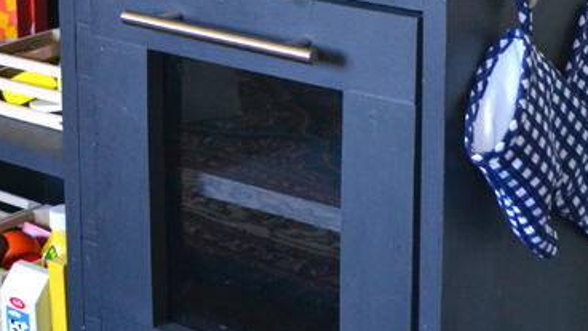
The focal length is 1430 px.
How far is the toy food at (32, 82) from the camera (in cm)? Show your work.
Endpoints: (0, 75), (59, 83)
Real size ≈ 8.9 cm
Size in pixels = √((59 - 0)² + (83 - 75)²) = 60 px
Depth = focal length × real size / size in pixels = 1430 × 8.9 / 60 = 212.1 cm
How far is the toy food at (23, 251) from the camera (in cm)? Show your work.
Endpoints: (4, 254), (40, 254)
Real size ≈ 5.6 cm
Size in pixels = 40 - 4 = 36 px
Depth = focal length × real size / size in pixels = 1430 × 5.6 / 36 = 222.4 cm
